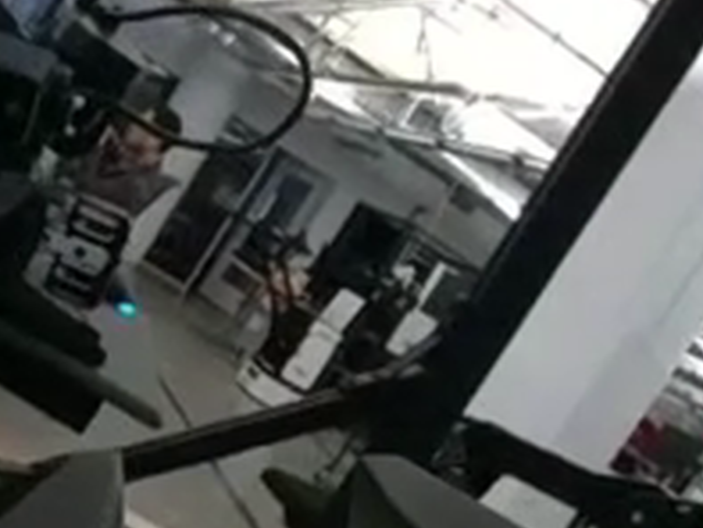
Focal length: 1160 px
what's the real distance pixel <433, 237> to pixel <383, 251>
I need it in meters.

0.21 m

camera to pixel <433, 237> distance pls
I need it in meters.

4.84 m

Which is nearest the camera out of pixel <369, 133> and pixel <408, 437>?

pixel <408, 437>

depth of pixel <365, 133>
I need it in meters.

4.92 m

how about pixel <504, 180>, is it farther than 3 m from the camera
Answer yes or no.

yes

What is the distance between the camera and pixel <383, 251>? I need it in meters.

4.80 m

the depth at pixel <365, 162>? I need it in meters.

4.89 m

